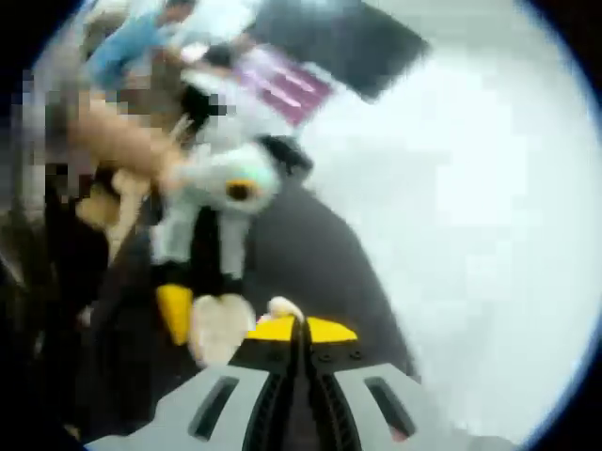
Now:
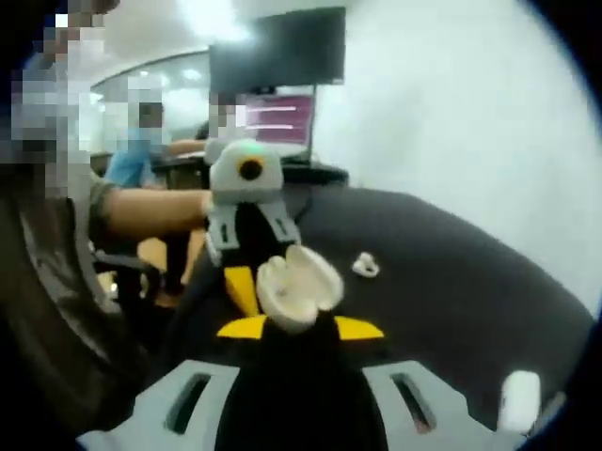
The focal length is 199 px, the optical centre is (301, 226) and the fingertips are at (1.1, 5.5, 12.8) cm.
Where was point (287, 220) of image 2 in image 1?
[238, 249]
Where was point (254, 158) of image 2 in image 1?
[251, 185]
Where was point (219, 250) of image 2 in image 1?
[168, 257]
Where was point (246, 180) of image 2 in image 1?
[229, 197]
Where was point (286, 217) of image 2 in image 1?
[239, 244]
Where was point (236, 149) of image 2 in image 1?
[239, 169]
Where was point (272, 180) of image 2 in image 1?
[252, 209]
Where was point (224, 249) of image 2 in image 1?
[173, 259]
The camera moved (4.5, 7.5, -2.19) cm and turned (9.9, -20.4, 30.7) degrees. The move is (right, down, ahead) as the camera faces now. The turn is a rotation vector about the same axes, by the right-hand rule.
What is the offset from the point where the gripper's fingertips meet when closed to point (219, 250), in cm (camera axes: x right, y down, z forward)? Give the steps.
Match in image 1: (168, 257)
Lens distortion: too large to triangulate
Estimated depth ≈ 16.3 cm
Right of the camera ≈ -7.2 cm
Down from the camera ≈ 2.1 cm
From the fingertips = (right, down, depth) - fingertips = (-7.2, 2.1, 16.3) - (1.1, 5.5, 12.8) = (-8.3, -3.4, 3.5) cm
Between the fingers? no
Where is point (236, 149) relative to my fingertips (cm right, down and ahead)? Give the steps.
Match in image 1: (239, 169)
Lens distortion: too large to triangulate
Estimated depth ≈ 17.3 cm
Right of the camera ≈ -6.2 cm
Down from the camera ≈ -7.4 cm
From the fingertips = (right, down, depth) - fingertips = (-6.2, -7.4, 17.3) - (1.1, 5.5, 12.8) = (-7.3, -12.9, 4.5) cm
Between the fingers? no
